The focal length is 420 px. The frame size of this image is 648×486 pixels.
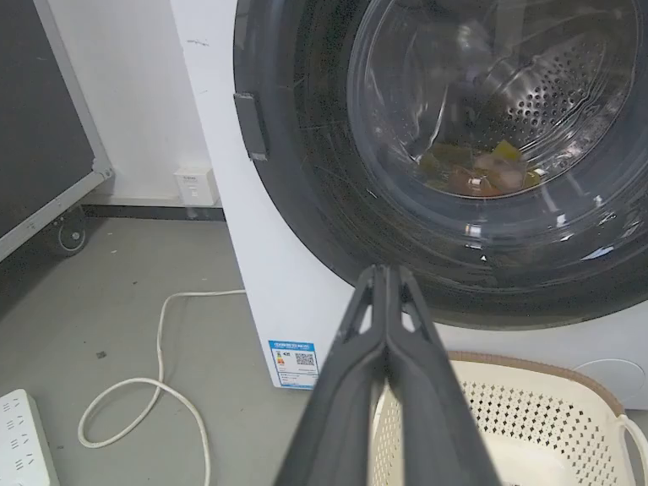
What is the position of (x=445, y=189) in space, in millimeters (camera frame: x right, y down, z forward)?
(137, -61, 460)

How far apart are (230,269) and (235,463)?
489 mm

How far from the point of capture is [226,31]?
0.387 metres

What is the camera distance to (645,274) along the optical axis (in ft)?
1.201

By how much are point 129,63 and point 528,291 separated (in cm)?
101.4

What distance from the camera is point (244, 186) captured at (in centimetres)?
47.5

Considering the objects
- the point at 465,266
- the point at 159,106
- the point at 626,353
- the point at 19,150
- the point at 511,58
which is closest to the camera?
the point at 511,58

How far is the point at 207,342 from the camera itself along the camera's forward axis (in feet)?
2.748

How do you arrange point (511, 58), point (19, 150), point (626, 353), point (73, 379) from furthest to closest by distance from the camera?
point (19, 150) > point (73, 379) > point (626, 353) > point (511, 58)

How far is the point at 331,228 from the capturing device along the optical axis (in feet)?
1.452

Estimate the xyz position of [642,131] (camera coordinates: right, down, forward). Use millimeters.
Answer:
(312, -112, 364)

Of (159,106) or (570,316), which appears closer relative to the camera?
(570,316)

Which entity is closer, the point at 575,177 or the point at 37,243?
the point at 575,177

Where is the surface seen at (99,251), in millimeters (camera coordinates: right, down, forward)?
(-584, 24, 1179)

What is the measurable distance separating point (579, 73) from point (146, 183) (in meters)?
1.125

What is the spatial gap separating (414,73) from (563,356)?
41.4cm

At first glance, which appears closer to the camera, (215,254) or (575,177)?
(575,177)

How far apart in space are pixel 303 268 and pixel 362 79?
235 mm

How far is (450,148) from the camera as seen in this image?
436mm

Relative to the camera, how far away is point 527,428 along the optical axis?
1.805 ft

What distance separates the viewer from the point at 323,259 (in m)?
0.469

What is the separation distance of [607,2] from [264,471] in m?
0.691

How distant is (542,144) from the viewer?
0.408 metres
